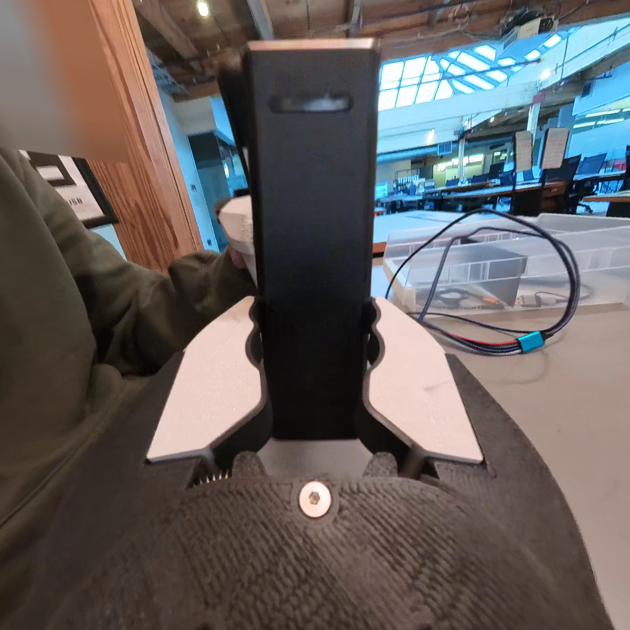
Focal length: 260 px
- shallower of the spot at (481, 415) and the spot at (34, 343): The spot at (481, 415)
- Euclidean distance the spot at (59, 365) to the spot at (257, 43): 11.2 inches
- the spot at (59, 365) z-depth: 9.1 inches
